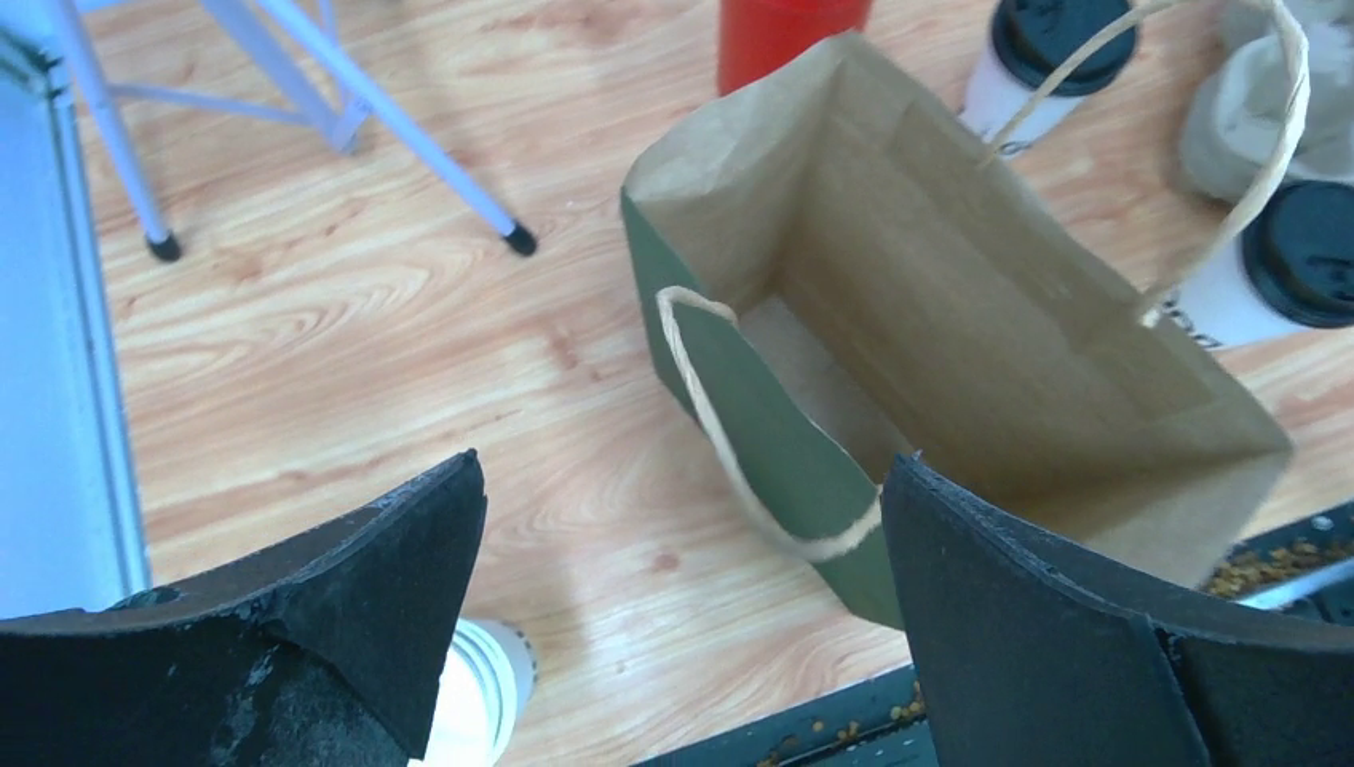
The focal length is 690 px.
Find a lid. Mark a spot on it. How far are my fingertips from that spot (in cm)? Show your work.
Where the fingertips would meet: at (683, 471), depth ≈ 14.9 cm
Lid: at (1300, 235), depth ≈ 38.9 cm
Ahead = object depth - fingertip depth = 38.9 - 14.9 = 24.0 cm
Right of the fingertips ≈ 34.9 cm
Down from the fingertips ≈ -10.5 cm
Straight-line distance = sqrt(ahead^2 + right^2 + down^2) = sqrt(24.0^2 + 34.9^2 + (-10.5)^2) = 43.6 cm
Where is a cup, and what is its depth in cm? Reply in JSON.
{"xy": [1266, 291], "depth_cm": 39.8}
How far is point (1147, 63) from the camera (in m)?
0.551
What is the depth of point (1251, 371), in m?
0.496
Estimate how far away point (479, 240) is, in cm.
53.0
